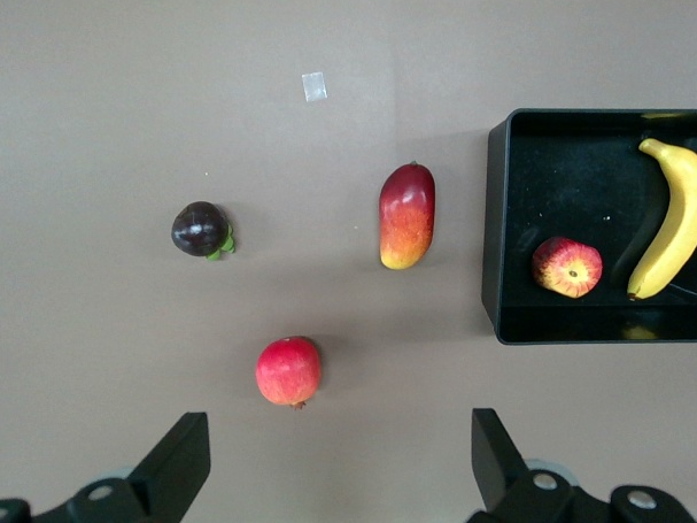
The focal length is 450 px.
If this photo were printed on thin paper and held up to a light, would the red apple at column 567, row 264 look to the left or right of the dark purple fruit at column 200, row 230 when seen from the back? Left
If a tool sits on the right side of the red apple in the camera's view and pushes it sideways, will the red apple move away from the gripper? No
In the picture, is moving to the dark purple fruit at column 200, row 230 from the centre a move away from or towards the left edge? Towards
